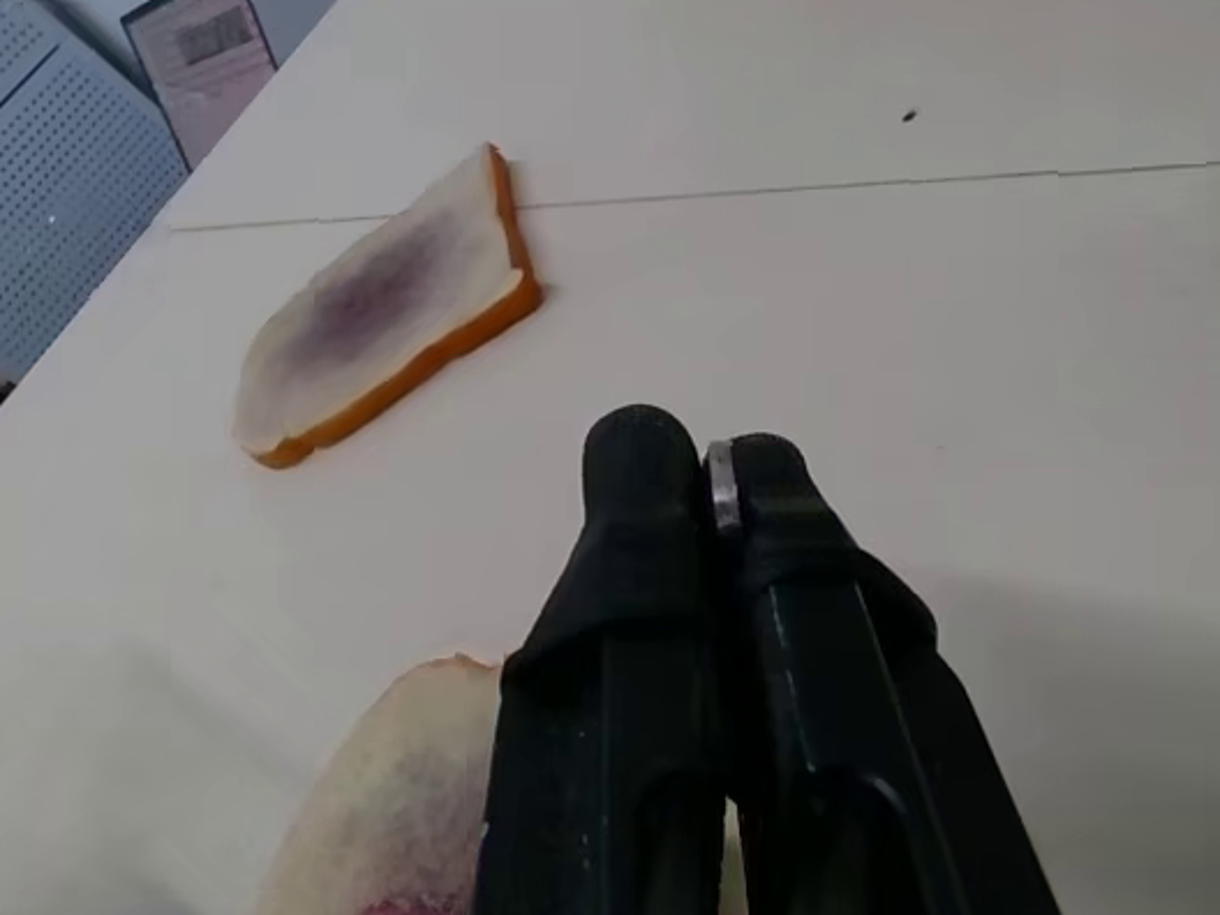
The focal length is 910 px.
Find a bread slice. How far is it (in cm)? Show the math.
Position in the image: (437, 280)
Endpoints: (236, 434), (515, 222)
Span in pixels = sqrt((515 - 236)**2 + (434 - 222)**2) = 350 px
Real span ~ 13.5 cm
Depth = focal length * real span / span in pixels = 910 * 13.5 / 350 = 35.1 cm
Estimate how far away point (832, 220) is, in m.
0.24
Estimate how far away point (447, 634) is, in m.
0.23
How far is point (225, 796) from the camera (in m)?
0.24
